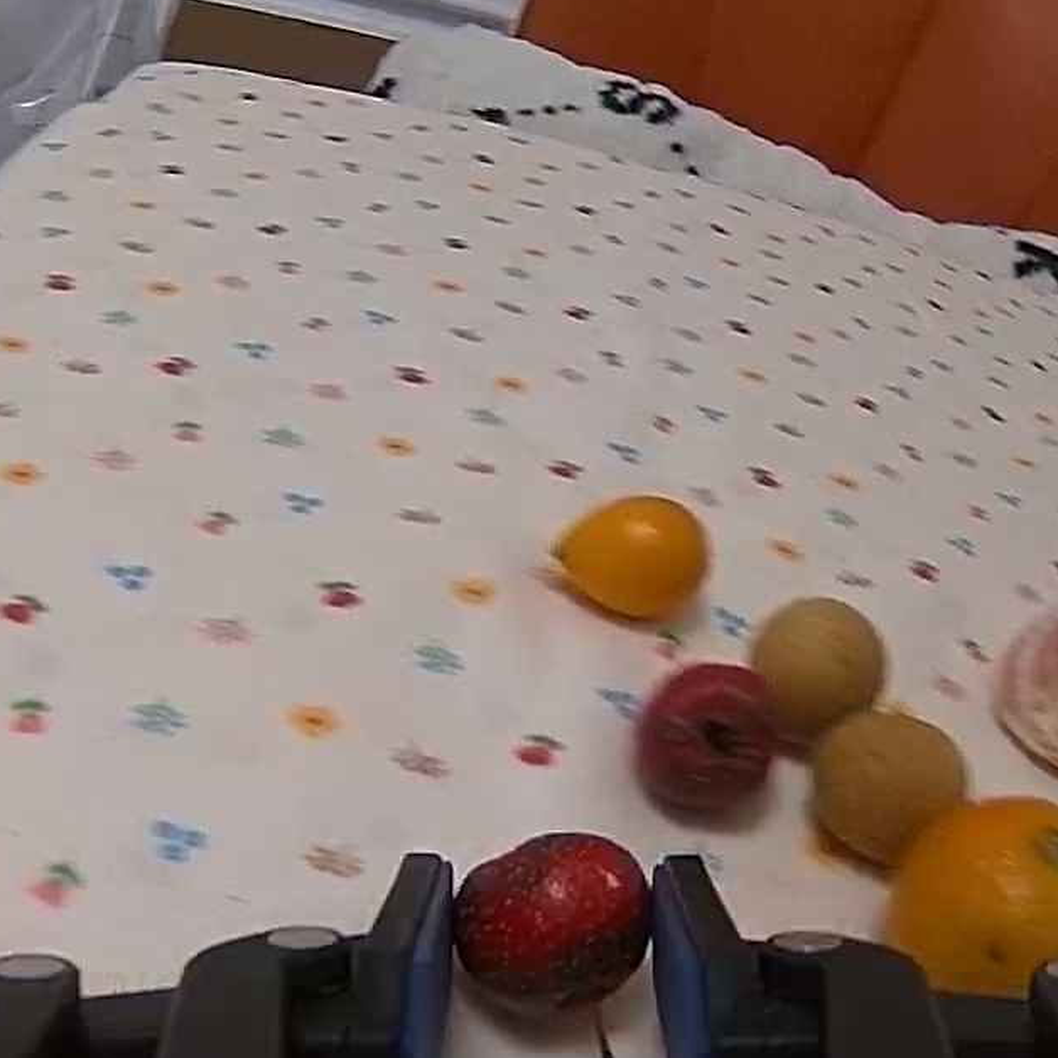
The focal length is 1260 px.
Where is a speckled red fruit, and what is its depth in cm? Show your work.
Position in the image: (552, 922)
Edges: (525, 1010), (579, 833)
Size in pixels = sqrt((579 - 525)^2 + (1010 - 833)^2) = 185 px
Real size: about 2.3 cm
Depth = focal length * real size / size in pixels = 1260 * 2.3 / 185 = 15.7 cm
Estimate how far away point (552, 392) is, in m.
0.303
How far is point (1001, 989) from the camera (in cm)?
16.9
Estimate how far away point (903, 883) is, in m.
0.180
